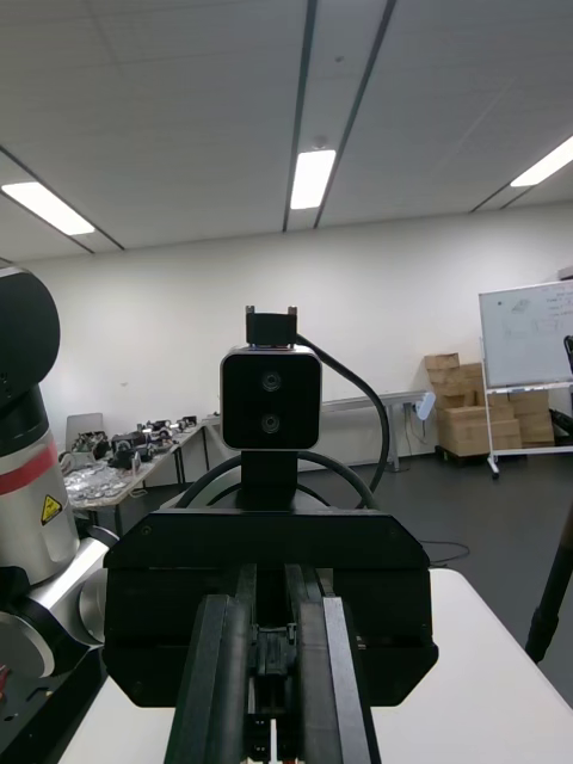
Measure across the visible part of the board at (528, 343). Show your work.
Real span ≈ 82.6 cm
Opposite edges: (525, 288), (531, 383)
Apparent span = sqrt((531 - 525)^2 + (383 - 288)^2) = 95 px
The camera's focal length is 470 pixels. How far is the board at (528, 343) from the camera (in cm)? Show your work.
Distance from the camera = focal length * real span / apparent span = 470 * 82.6 / 95 = 408.7 cm
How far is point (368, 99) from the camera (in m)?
2.812
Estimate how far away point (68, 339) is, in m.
5.078
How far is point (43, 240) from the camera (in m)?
4.639
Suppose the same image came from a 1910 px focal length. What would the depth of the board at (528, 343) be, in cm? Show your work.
Distance from the camera = focal length * real span / apparent span = 1910 * 82.6 / 95 = 1660.7 cm
